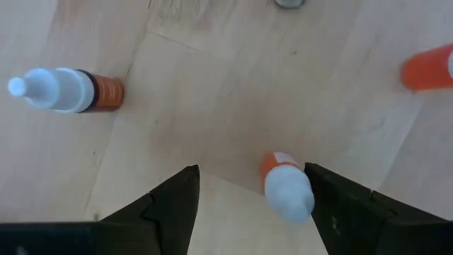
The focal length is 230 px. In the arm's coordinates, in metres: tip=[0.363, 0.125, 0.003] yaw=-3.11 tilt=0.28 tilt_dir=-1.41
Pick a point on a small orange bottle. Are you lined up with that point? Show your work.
Small orange bottle: at (287, 185)
Where the gripper would land: (248, 165)
Error right in the picture: about 0.011 m
Error up in the picture: about 0.003 m
Picture right, in the arm's axes = (cos(yaw), sin(yaw)) = (cos(-3.11), sin(-3.11)) = (-1.000, -0.032)
Picture up, in the arm's axes = (-sin(yaw), cos(yaw)) = (0.032, -1.000)
Move = error right * picture right + error up * picture up = 0.011 * (-1.000, -0.032) + 0.003 * (0.032, -1.000) = (-0.011, -0.003) m
Target = tip + move = (0.363, 0.125) + (-0.011, -0.003) = (0.352, 0.122) m
Length of the move = sqrt((-0.011)^2 + (-0.003)^2) = 0.011 m
Lined up (within 0.02 m)? 0.011 < 0.02, so yes
